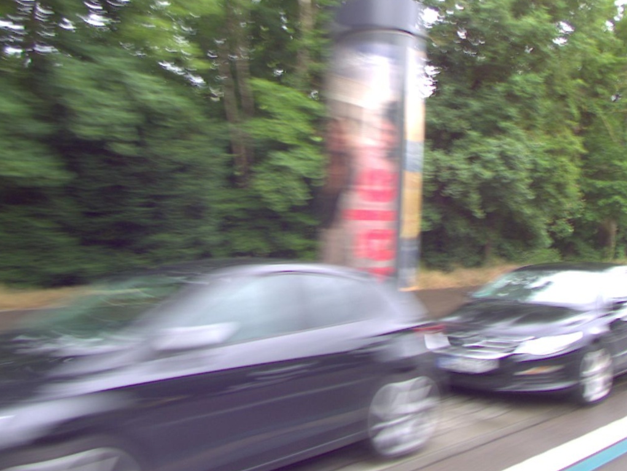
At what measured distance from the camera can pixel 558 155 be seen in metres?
18.5

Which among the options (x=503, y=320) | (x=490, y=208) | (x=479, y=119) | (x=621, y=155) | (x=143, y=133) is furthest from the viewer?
(x=621, y=155)

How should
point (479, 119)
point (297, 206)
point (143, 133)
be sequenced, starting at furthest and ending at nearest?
point (479, 119)
point (297, 206)
point (143, 133)

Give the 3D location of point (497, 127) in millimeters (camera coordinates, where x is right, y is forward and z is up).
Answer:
(5613, 19051, 3176)

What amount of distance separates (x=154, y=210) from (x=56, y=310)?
26.2ft

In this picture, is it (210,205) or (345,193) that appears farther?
(210,205)

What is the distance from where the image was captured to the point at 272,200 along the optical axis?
13144 mm

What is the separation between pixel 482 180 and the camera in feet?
58.2

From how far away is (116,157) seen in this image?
36.1 feet

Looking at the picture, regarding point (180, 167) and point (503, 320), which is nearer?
point (503, 320)

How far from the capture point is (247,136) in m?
16.0

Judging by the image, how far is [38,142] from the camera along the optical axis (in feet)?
33.1

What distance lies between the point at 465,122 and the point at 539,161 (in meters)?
2.59

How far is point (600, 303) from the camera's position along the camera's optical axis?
663cm

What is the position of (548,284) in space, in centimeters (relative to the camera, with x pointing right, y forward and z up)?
(311, 826, -62)

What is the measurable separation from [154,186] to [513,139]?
31.9 ft

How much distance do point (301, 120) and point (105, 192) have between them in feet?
16.6

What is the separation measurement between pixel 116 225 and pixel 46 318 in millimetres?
8581

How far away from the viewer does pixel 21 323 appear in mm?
4081

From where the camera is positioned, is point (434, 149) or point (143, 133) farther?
point (434, 149)

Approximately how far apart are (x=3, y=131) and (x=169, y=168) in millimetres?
3214

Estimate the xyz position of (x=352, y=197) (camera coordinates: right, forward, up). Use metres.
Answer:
(0.56, 8.84, 0.52)

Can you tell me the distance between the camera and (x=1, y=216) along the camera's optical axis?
10042mm
